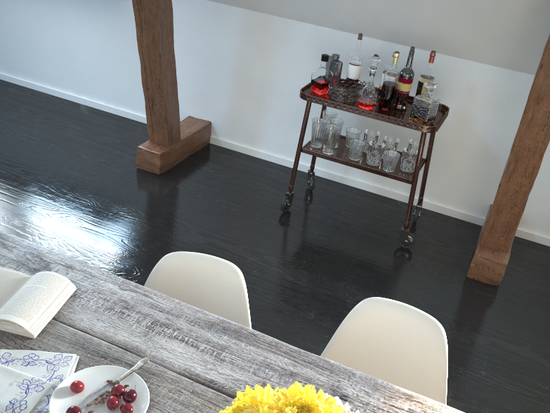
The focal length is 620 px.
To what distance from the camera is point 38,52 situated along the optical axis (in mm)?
4727

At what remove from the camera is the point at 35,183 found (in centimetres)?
366

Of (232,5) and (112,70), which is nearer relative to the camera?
(232,5)

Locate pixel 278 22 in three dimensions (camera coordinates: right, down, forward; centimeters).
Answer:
(2, -111, 382)

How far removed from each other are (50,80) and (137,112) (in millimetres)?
783

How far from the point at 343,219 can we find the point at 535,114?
1275 mm

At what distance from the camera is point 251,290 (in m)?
3.00

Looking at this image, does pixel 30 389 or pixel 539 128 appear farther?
pixel 539 128

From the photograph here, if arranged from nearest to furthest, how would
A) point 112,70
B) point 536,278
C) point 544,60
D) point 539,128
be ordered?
point 544,60 < point 539,128 < point 536,278 < point 112,70

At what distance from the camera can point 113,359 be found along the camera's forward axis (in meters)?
1.45

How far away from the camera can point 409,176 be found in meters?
3.35

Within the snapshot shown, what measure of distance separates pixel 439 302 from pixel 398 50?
4.81ft

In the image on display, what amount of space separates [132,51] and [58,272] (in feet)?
9.70

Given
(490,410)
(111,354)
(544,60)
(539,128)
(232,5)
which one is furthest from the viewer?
(232,5)

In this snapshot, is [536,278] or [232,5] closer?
[536,278]

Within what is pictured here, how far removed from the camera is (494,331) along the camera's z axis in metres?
2.92

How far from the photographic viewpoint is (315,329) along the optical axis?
2802mm

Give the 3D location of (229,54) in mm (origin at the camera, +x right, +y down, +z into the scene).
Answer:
(-293, -976, 4054)

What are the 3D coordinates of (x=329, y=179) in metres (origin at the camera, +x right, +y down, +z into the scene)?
(0.36, -0.18, 4.11)

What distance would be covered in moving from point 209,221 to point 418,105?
4.24 ft

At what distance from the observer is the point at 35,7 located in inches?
180

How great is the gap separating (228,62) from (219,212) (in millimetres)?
1077

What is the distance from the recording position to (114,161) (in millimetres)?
4006
